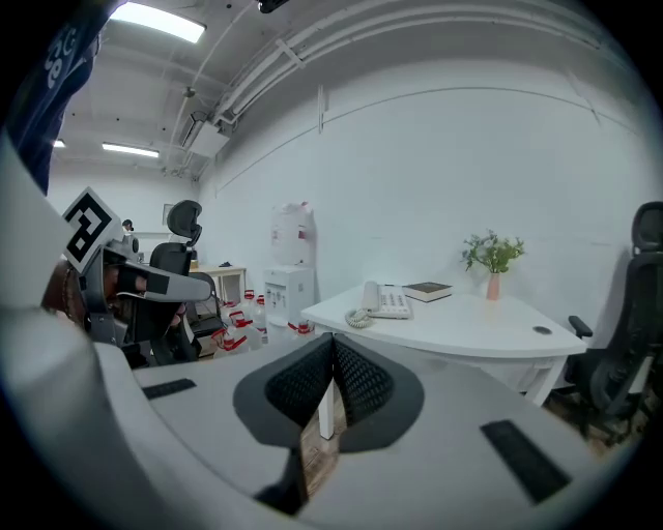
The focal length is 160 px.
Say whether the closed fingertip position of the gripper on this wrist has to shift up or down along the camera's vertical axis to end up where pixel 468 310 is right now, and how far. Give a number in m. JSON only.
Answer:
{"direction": "down", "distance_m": 0.150}

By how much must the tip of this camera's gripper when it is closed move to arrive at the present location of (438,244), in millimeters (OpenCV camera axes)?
(623, -135, 684)

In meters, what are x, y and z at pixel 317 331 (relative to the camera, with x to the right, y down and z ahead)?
(-0.049, 0.261, 0.529)

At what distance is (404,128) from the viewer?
0.837 meters

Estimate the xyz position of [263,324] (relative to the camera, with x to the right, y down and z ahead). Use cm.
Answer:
(-64.2, 62.4, 135.8)

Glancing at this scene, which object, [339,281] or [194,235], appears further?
[339,281]

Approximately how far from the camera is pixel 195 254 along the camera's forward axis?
358.2cm

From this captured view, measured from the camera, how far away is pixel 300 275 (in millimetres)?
1129

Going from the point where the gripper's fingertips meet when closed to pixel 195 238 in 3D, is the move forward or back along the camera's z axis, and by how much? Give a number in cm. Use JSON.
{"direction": "forward", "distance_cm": 55.2}

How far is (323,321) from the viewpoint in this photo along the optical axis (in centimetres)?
49.2

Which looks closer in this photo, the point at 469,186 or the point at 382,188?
the point at 469,186

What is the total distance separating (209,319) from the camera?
43.82 inches

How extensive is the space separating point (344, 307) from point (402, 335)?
0.256 meters

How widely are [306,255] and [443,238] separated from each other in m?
0.980

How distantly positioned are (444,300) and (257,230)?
74.75 inches

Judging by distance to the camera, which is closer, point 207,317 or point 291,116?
point 207,317

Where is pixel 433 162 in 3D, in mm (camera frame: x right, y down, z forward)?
(630, -599, 767)

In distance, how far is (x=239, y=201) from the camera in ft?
6.700

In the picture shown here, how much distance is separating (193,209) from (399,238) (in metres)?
1.182

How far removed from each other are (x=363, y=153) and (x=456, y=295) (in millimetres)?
1113

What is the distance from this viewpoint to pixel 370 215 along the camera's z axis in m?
1.014

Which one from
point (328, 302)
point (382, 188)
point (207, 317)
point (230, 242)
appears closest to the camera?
point (328, 302)

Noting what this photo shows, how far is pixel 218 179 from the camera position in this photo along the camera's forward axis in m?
2.661

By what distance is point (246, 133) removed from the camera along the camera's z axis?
81.16 inches

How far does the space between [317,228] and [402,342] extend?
1057mm

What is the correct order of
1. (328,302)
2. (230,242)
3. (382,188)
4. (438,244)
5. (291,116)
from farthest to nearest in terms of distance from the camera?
(230,242), (291,116), (382,188), (438,244), (328,302)

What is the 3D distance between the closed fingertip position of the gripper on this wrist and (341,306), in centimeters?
51.1
